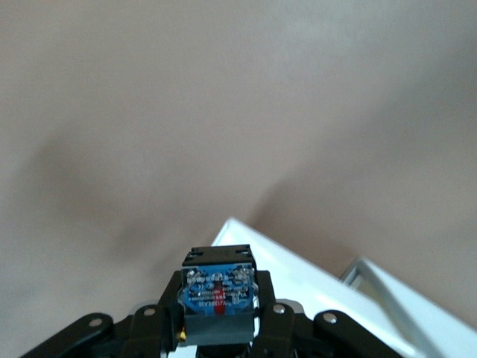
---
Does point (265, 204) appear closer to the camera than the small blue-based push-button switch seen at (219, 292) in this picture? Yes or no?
No

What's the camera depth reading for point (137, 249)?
360 mm

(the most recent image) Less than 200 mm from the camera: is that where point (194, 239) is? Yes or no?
No

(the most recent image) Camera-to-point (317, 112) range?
316 mm

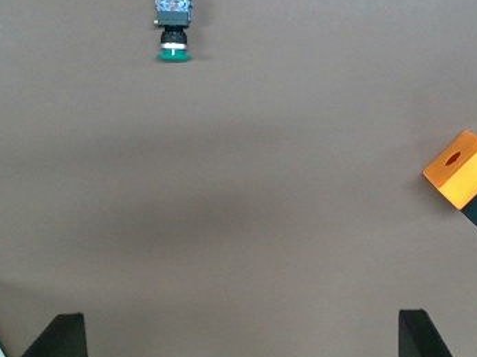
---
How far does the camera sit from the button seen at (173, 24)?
579 mm

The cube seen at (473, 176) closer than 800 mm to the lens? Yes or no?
Yes

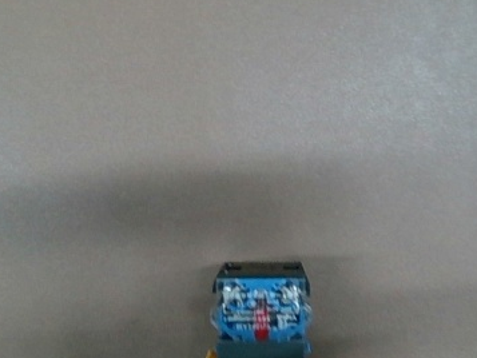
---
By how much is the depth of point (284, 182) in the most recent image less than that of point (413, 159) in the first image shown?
114 mm

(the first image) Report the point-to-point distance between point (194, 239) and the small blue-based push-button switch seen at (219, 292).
228 mm

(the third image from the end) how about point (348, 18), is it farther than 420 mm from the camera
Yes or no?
No

